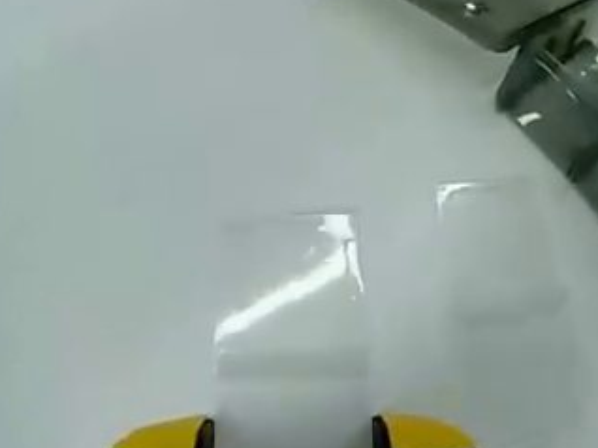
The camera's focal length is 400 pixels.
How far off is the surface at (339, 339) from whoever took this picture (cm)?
13.1 centimetres

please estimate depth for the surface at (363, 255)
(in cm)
14.4 centimetres

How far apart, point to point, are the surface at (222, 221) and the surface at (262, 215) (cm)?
1.5 centimetres

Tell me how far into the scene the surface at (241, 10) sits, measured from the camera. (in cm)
20.5 centimetres

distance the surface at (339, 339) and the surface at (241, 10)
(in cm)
18.6 centimetres

